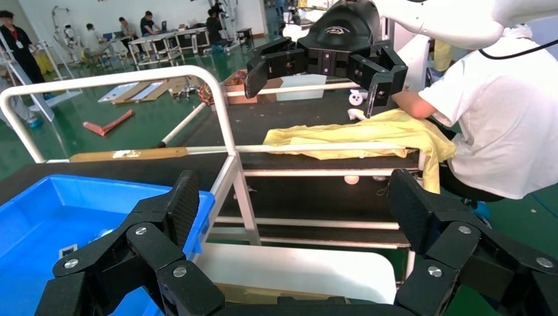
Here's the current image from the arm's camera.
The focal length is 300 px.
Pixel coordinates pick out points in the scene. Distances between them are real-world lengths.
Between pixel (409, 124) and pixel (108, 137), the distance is 345 centimeters.
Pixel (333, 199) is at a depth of 147 centimeters.
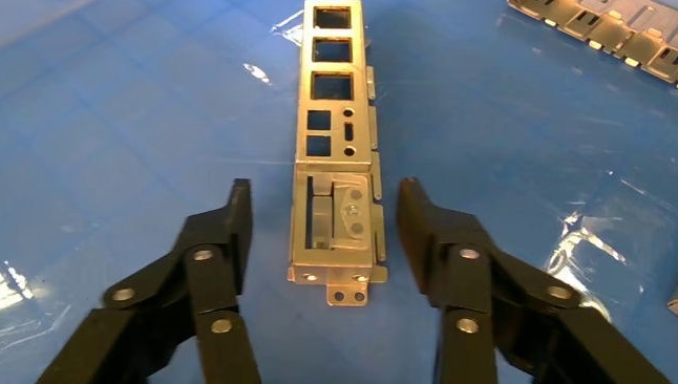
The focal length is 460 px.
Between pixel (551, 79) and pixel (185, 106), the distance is 17 centimeters.
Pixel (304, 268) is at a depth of 15 centimeters.
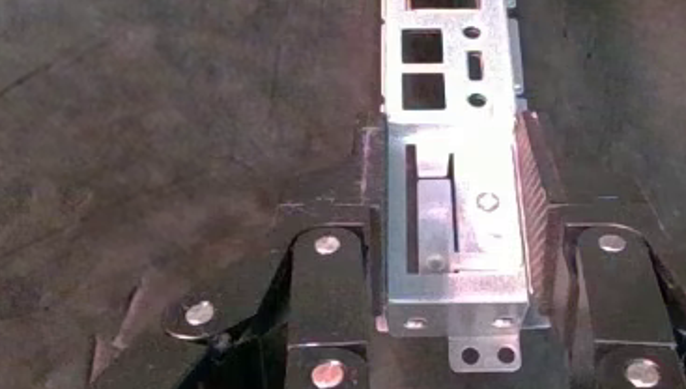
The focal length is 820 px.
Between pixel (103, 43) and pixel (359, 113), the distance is 6 centimeters.
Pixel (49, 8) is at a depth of 17 centimeters.
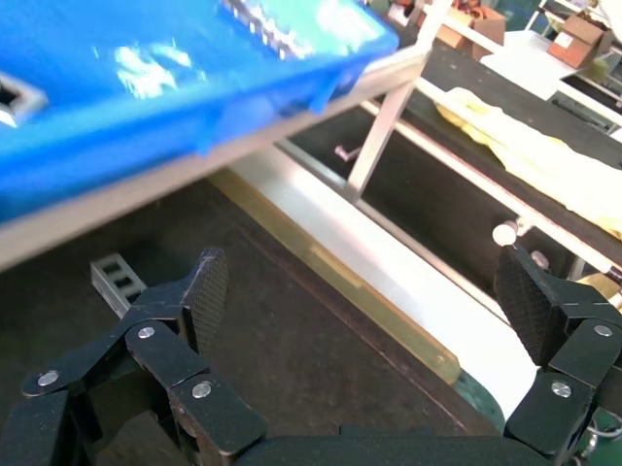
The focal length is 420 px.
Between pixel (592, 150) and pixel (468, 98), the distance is 43 centimeters.
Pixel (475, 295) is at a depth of 114 centimeters.
